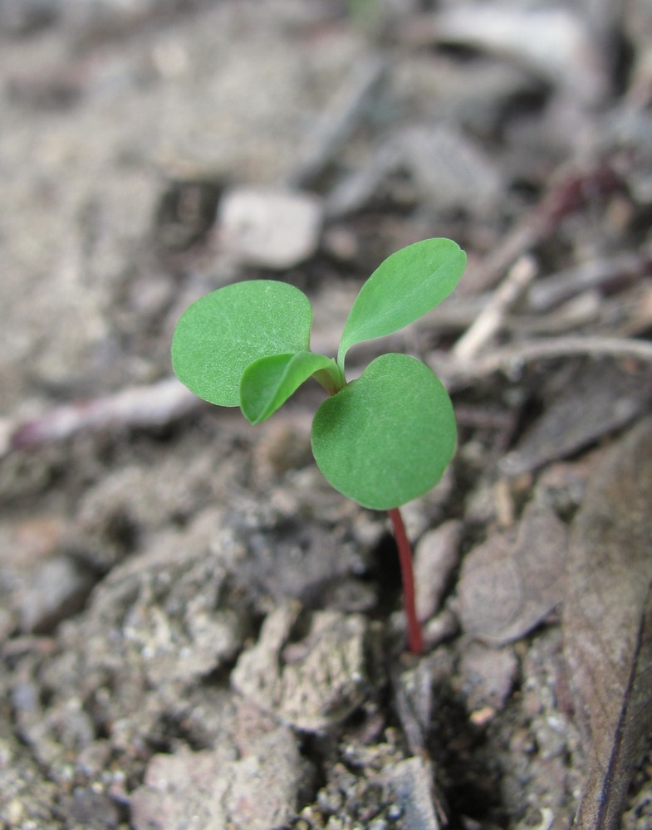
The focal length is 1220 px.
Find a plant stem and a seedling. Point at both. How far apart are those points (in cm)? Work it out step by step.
Plant stem: pixel (407, 582), depth ≈ 8.9 cm
Seedling: pixel (358, 415), depth ≈ 7.9 cm
Difference in the image plane ≈ 1.3 cm
Depth difference = 8.9 − 7.9 = 1.0 cm
Total distance = √(difference in the image plane² + depth difference²) = √(1.3² + 1.0²) = 1.6 cm
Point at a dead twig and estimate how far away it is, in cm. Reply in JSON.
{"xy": [546, 220], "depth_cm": 12.9}
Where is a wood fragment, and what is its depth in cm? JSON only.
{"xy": [496, 310], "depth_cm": 11.5}
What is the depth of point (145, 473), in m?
0.12
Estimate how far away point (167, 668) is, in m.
0.10
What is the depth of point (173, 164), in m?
0.15
